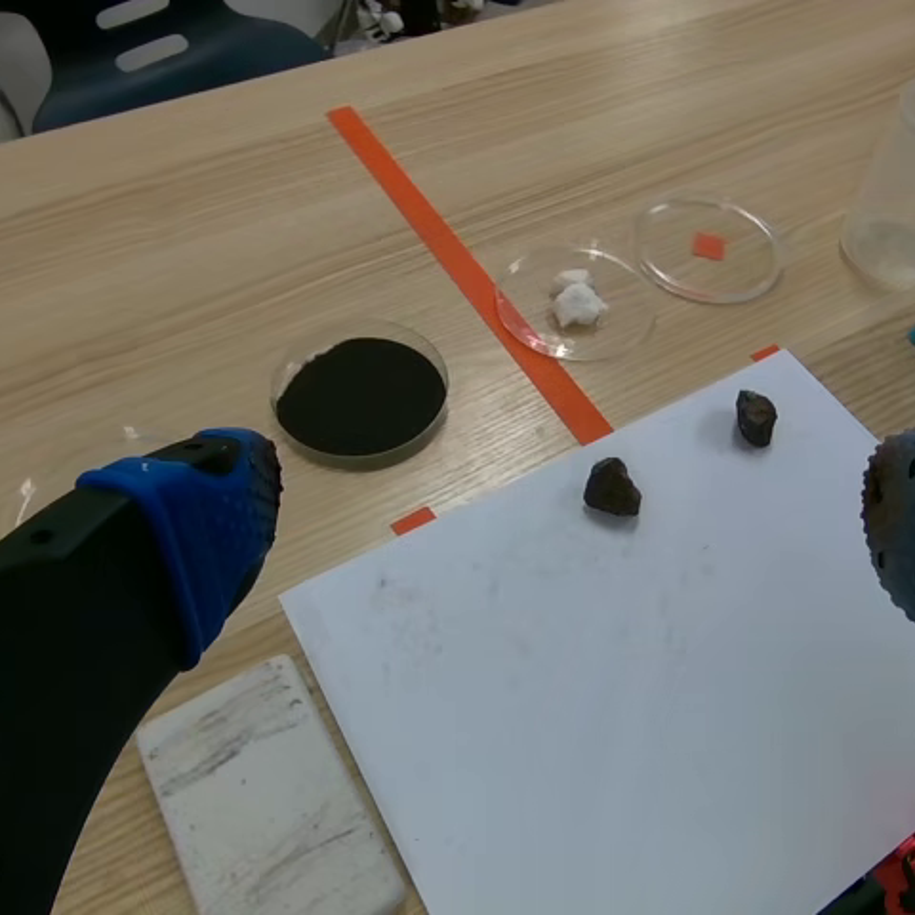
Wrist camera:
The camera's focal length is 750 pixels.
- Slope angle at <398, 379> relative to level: 2°
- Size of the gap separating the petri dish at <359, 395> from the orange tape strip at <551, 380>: 3.4 centimeters
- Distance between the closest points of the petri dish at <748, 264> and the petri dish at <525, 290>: 1.1 centimeters
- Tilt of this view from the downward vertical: 34°
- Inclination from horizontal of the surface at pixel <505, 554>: 0°
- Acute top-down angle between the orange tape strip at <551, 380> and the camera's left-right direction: 62°
